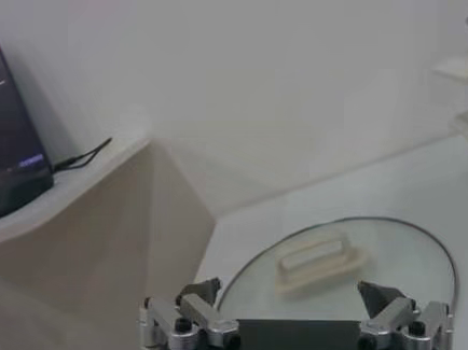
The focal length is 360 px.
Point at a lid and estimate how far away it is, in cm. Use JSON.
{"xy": [294, 283], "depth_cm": 38.7}
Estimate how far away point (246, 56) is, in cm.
60.3
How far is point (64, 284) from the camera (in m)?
0.798
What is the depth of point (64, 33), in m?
0.602
